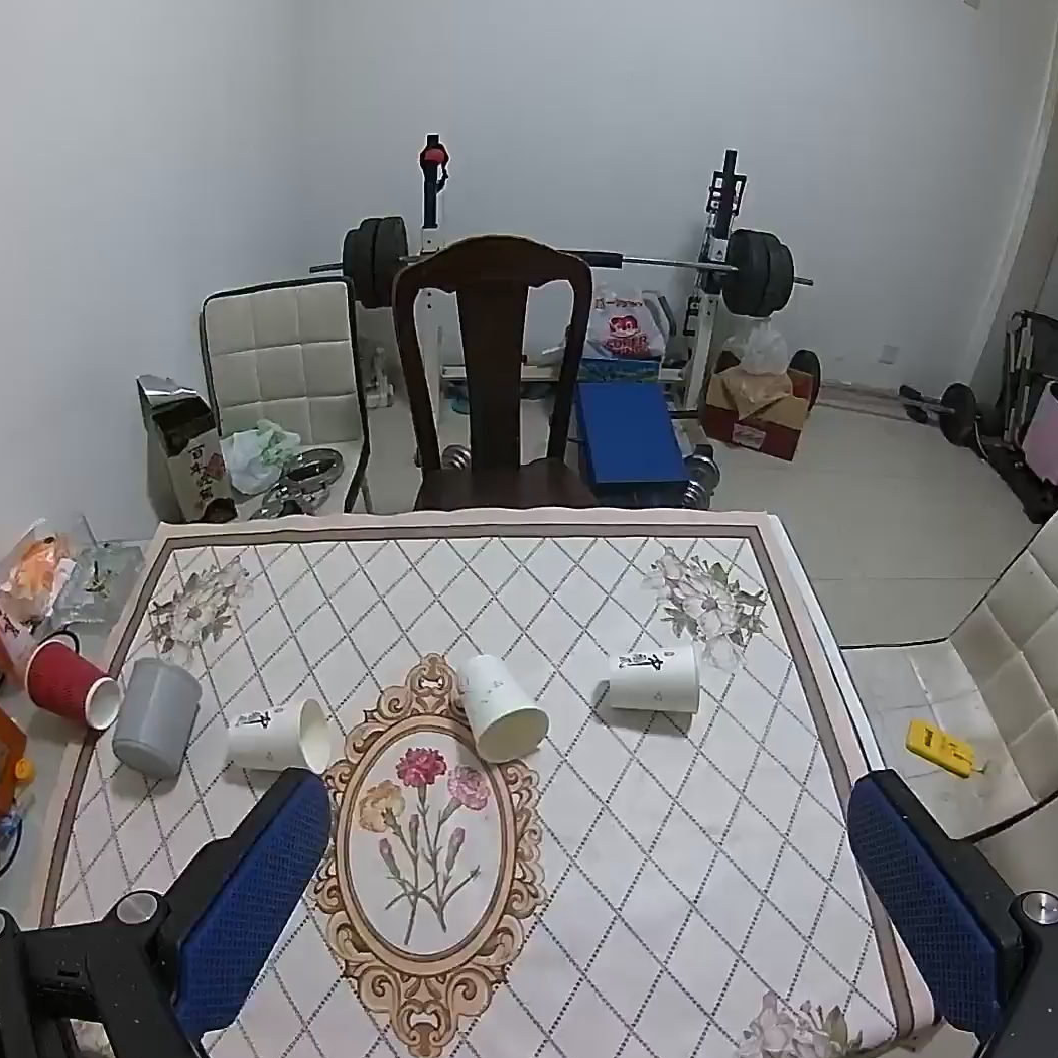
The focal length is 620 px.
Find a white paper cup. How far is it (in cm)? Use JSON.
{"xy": [506, 722], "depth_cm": 54.9}
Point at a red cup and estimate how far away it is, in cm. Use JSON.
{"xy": [70, 686], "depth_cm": 50.5}
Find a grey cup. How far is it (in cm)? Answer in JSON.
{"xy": [159, 700], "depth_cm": 50.8}
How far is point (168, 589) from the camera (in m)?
0.691
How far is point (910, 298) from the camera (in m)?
2.286
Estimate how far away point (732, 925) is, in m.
0.485
